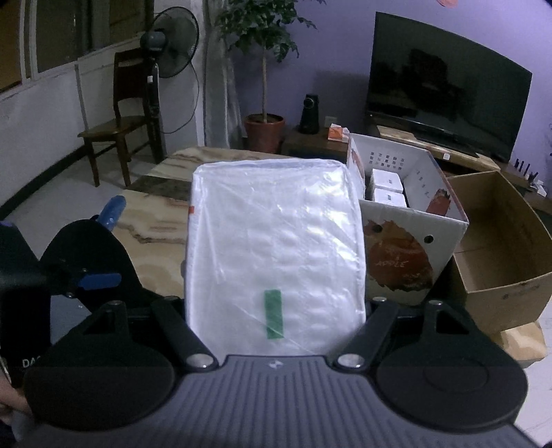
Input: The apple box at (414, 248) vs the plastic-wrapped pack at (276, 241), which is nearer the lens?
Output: the plastic-wrapped pack
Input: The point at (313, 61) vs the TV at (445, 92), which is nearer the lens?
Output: the TV at (445, 92)
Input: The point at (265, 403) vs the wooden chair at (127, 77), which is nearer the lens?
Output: the point at (265, 403)
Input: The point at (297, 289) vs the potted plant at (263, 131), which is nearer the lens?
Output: the point at (297, 289)
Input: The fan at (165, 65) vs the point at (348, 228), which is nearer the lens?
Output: the point at (348, 228)
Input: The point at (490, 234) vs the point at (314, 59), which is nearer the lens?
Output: the point at (490, 234)
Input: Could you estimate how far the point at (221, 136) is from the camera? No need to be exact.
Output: approximately 155 cm
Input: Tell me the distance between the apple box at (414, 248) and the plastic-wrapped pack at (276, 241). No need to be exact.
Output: approximately 33 cm
